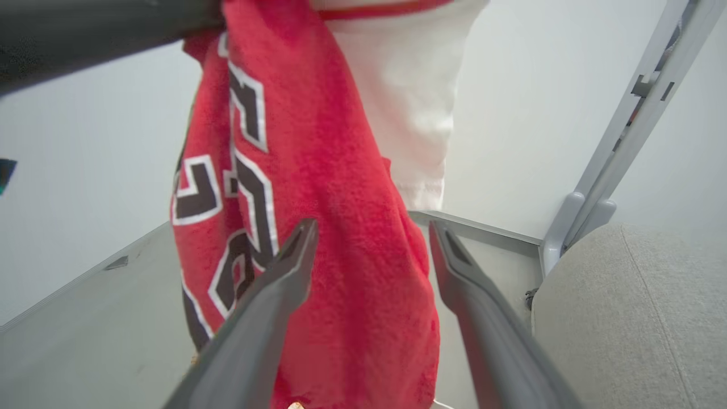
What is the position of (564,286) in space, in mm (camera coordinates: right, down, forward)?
(299, 125, 408)

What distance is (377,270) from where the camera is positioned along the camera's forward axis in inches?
4.86

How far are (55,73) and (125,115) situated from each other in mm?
637

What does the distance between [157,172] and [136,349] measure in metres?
0.381

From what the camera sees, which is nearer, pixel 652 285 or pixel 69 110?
pixel 652 285

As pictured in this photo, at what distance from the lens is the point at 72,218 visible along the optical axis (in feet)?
1.710

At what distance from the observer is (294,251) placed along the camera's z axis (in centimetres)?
9.4

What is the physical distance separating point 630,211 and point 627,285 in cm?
42.2

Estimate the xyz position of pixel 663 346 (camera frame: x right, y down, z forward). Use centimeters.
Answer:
(27.5, 13.2, 23.9)

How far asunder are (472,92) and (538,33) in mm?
155

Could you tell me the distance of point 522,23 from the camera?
1.719 ft

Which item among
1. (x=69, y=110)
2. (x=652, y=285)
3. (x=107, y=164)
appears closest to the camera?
(x=652, y=285)

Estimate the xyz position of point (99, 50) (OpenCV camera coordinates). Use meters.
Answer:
(-0.081, -0.047, 0.081)

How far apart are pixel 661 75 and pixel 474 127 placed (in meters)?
0.338

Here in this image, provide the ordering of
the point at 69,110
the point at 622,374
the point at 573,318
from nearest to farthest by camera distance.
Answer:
the point at 622,374, the point at 573,318, the point at 69,110

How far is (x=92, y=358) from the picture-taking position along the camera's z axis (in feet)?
1.609

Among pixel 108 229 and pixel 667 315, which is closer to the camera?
pixel 667 315

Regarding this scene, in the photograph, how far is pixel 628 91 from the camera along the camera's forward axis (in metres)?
0.510

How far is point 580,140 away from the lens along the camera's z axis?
0.580 meters

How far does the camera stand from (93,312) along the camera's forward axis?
0.567 metres

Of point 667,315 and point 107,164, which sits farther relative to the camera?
point 107,164

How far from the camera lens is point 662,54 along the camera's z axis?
0.465m

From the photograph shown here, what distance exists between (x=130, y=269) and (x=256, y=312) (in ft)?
2.734
